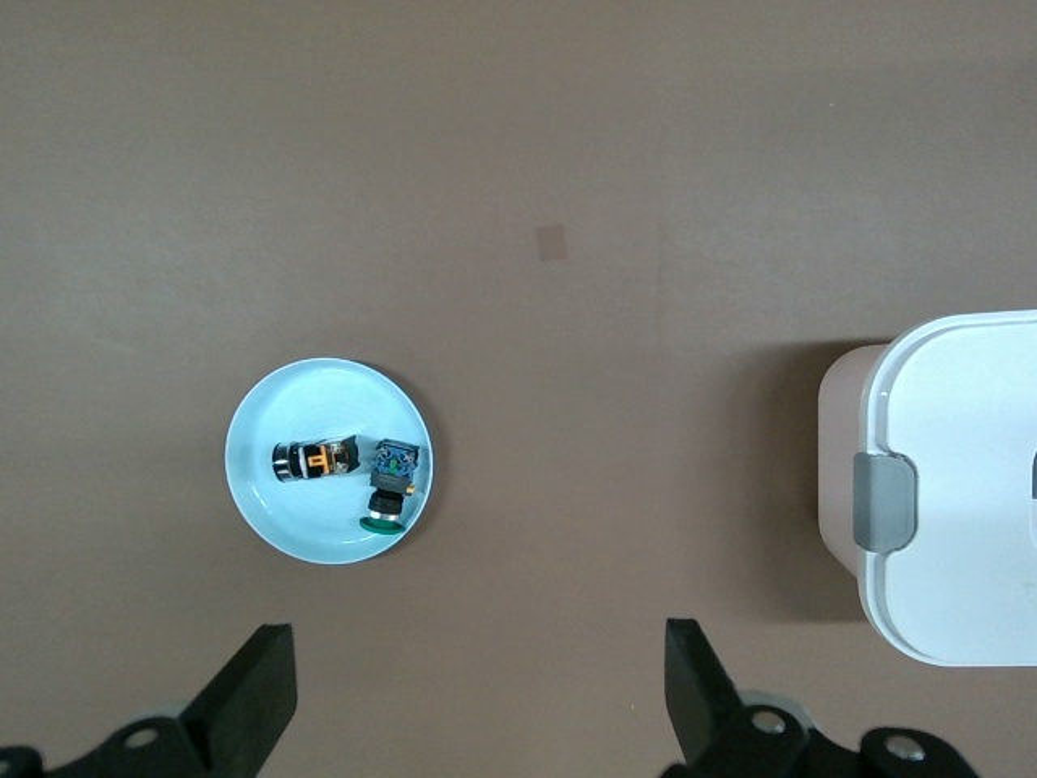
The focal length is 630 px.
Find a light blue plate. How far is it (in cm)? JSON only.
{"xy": [315, 397], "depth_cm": 56.2}
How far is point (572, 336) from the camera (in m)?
0.553
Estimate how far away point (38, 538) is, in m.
0.584
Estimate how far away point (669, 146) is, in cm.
53.6
